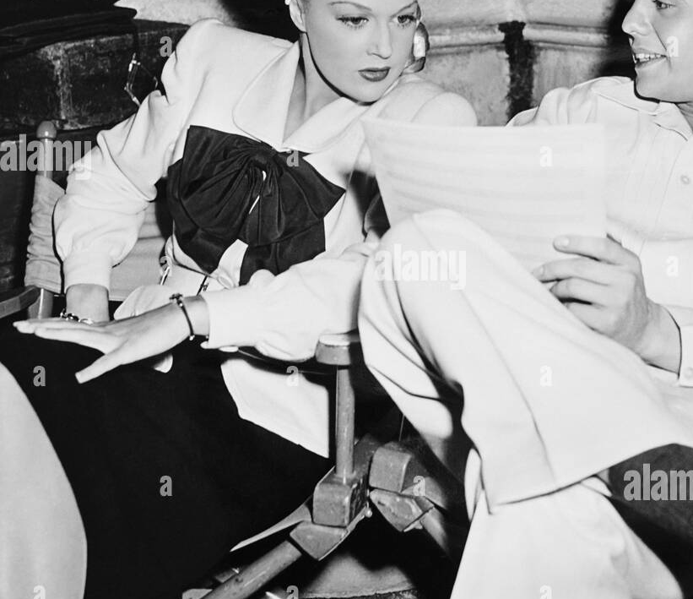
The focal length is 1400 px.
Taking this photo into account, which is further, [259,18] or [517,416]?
[259,18]

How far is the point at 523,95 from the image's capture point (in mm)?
4083

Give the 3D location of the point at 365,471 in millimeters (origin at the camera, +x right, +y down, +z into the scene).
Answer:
(33, 307, 2496)

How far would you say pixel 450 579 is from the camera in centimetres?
354

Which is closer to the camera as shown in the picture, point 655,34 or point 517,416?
point 517,416

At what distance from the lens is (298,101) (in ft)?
9.91

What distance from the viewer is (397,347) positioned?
230cm

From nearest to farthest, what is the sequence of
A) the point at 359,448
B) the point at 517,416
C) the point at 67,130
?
the point at 517,416 → the point at 359,448 → the point at 67,130

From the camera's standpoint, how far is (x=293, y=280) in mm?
2636

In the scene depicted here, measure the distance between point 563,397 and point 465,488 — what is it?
0.85ft

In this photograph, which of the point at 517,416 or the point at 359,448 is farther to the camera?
the point at 359,448

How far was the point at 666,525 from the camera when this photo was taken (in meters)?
2.07

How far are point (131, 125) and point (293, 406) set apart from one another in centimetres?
79

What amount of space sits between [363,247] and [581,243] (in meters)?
0.59

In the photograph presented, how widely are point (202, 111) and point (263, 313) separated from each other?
63 centimetres

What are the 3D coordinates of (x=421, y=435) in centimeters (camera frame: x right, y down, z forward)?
(13, 23, 240)

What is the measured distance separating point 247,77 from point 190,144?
0.68ft

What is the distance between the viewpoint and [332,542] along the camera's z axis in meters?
2.47

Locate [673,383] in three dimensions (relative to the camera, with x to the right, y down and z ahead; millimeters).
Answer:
(561, 145, 2383)

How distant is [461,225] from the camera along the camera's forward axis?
2190 millimetres

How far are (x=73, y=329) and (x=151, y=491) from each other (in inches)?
12.7

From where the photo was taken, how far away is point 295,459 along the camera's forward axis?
9.12 ft

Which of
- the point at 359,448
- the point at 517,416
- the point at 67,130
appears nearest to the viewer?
the point at 517,416
